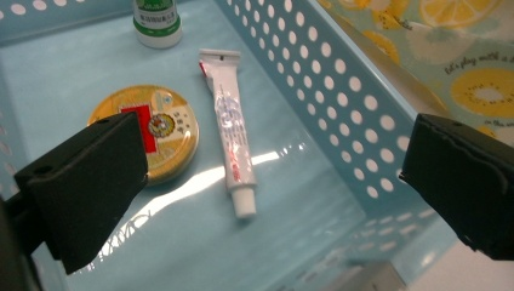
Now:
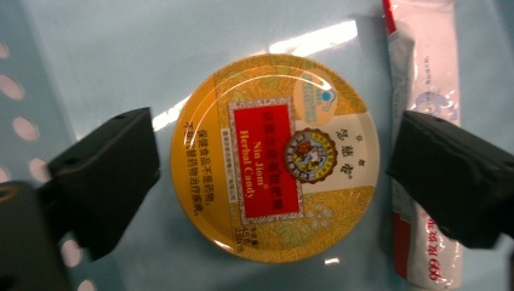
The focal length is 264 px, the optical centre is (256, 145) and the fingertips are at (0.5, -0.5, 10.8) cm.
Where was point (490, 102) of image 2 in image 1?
[269, 107]
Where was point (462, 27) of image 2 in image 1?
[249, 77]
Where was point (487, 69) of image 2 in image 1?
[265, 93]
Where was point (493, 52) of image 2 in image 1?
[267, 87]
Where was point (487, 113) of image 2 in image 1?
[268, 111]
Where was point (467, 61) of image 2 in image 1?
[254, 90]
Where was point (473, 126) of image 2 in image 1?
[263, 118]
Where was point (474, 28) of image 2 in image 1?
[256, 78]
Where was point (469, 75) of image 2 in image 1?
[256, 96]
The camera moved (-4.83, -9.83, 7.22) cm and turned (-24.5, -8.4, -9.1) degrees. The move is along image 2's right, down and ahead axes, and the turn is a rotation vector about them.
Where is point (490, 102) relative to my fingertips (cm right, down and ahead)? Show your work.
Same point in image 1: (269, 107)
Lens distortion: small
Without the rotation = (269, 107) rotated by (24.5, 8.4, 9.1) degrees = (332, -20)
Disparity in x = 332 − 490 = -158 px
Pixels from centre = 332 − 256 = 76 px
Depth = (focal length × move right − pixels from centre × move ahead) / disparity = (264 × (-4.83) − 76 × 7.22) / (-158) = (-1275.12 − 548.72) / (-158) = -1823.84 / (-158) = 11.5 cm
Right of the camera = (x − centre x) × depth / focal length = (490 − 256) × 11.5 / 264 = 10.2 cm
Down from the camera = (y − centre y) × depth / focal length = (102 − 145) × 11.5 / 264 = -1.9 cm
Offset = (right, down, depth) − fingertips = (10.2, -1.9, 11.5) − (0.5, -0.5, 10.8) = (9.7, -1.4, 0.7) cm
Between the fingers? no
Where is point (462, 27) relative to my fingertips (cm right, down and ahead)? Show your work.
Same point in image 1: (249, 77)
Lens distortion: small
Without the rotation = (249, 77) rotated by (24.5, 8.4, 9.1) degrees = (316, -67)
Disparity in x = 316 − 462 = -146 px
Pixels from centre = 316 − 256 = 60 px
Depth = (focal length × move right − pixels from centre × move ahead) / disparity = (264 × (-4.83) − 60 × 7.22) / (-146) = (-1275.12 − 433.2) / (-146) = -1708.32 / (-146) = 11.7 cm
Right of the camera = (x − centre x) × depth / focal length = (462 − 256) × 11.7 / 264 = 9.1 cm
Down from the camera = (y − centre y) × depth / focal length = (27 − 145) × 11.7 / 264 = -5.2 cm
Offset = (right, down, depth) − fingertips = (9.1, -5.2, 11.7) − (0.5, -0.5, 10.8) = (8.6, -4.7, 0.9) cm
Between the fingers? no
